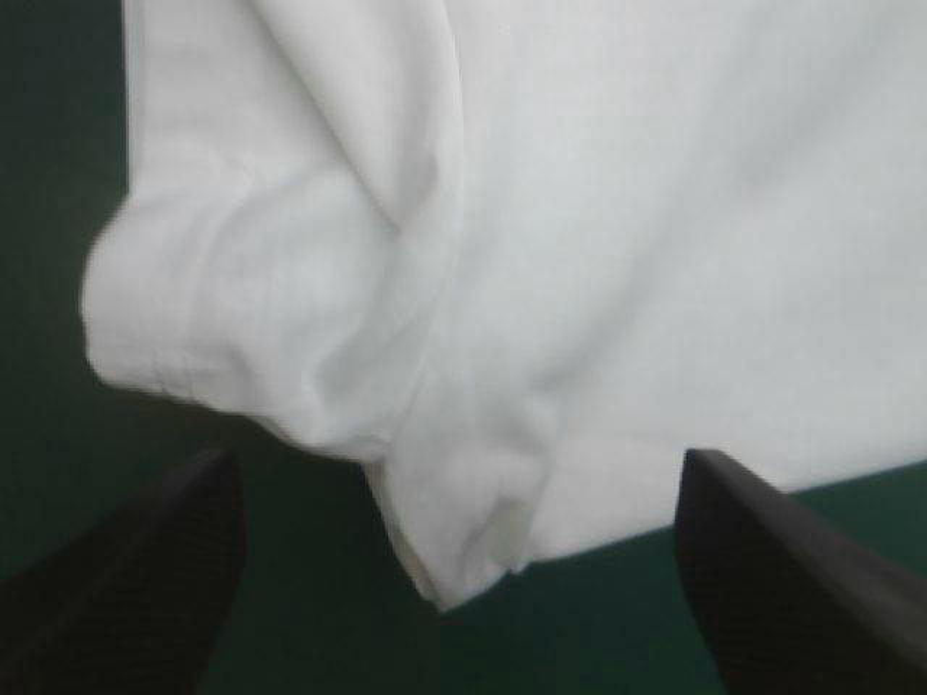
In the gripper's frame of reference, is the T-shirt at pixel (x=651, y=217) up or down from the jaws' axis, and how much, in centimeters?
3.5 centimetres up.
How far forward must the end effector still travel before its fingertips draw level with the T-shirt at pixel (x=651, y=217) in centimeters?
About 5.6 centimetres.
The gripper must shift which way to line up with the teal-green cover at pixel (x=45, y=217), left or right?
Left.
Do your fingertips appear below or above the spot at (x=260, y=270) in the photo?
Below.
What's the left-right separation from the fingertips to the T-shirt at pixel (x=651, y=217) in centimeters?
4.2 centimetres to the right.
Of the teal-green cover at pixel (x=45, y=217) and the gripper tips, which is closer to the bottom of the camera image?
The gripper tips.
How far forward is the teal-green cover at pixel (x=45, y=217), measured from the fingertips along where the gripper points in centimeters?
About 5.5 centimetres.
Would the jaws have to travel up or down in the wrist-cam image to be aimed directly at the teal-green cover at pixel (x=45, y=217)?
Up.
